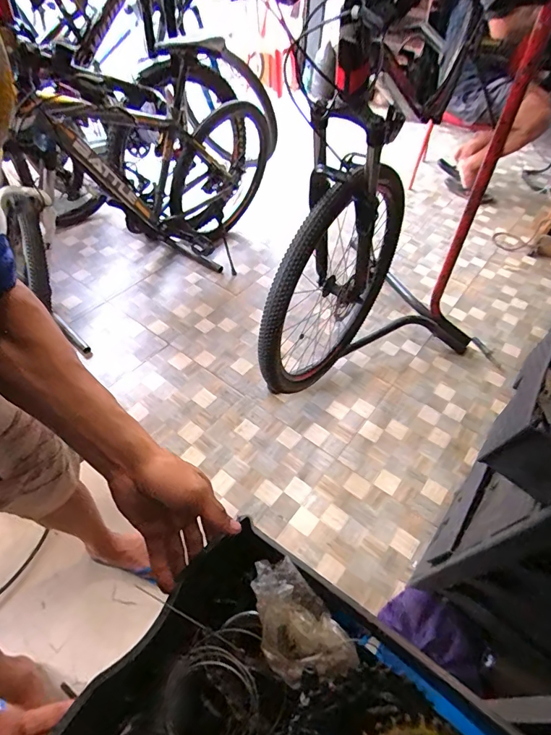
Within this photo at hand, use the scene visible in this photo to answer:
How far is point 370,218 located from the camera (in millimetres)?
901

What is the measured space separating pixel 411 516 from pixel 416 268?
1274mm

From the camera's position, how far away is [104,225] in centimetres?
210.4

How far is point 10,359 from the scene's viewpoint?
0.383 meters

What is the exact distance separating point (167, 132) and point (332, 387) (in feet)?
3.589

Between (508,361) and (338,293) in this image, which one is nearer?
(338,293)

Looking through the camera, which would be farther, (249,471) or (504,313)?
(504,313)

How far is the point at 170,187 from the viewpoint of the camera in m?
1.613

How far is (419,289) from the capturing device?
1.935 m

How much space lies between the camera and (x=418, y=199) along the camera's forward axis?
2396mm

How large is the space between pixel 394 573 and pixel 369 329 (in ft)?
3.043

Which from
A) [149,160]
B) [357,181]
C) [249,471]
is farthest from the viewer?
[149,160]

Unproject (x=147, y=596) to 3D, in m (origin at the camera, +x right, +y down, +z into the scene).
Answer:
(-0.332, 0.595, 1.060)

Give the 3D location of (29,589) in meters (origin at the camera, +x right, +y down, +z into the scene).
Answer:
(-0.636, 0.572, 1.053)

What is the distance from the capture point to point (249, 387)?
4.949 ft

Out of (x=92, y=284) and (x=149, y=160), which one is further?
(x=149, y=160)

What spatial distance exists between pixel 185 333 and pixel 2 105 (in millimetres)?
1434

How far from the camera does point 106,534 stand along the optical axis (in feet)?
3.317

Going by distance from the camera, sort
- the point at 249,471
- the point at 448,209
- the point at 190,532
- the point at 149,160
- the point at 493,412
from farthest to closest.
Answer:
the point at 448,209
the point at 149,160
the point at 493,412
the point at 249,471
the point at 190,532

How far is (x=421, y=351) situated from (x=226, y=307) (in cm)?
85.7

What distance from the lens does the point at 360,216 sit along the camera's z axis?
91.2 centimetres

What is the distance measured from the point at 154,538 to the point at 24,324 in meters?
0.245

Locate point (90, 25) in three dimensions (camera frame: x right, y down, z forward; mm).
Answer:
(-580, -1068, 1275)
